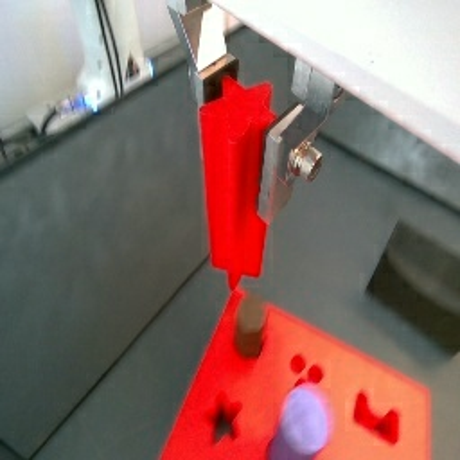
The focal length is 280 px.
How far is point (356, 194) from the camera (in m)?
0.526
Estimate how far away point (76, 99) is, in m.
0.596
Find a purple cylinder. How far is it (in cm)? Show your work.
Location: (304, 426)
Endpoints: (280, 419), (328, 435)
Span in the image = sqrt((328 - 280)^2 + (435 - 419)^2) = 51 px
Physical span: about 3.2 cm
Distance from the camera = focal length * physical span / span in the image = 280 * 3.2 / 51 = 17.6 cm
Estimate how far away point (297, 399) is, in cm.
20.0
